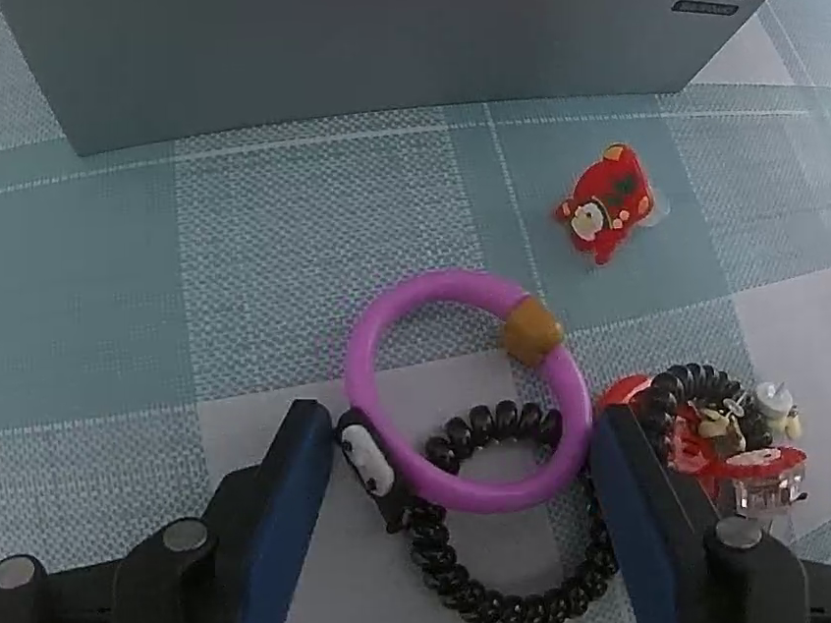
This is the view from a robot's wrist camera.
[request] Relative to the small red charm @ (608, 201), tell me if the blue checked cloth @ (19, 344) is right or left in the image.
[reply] left
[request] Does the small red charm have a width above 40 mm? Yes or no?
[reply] no
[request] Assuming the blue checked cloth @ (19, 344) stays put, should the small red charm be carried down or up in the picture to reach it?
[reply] down
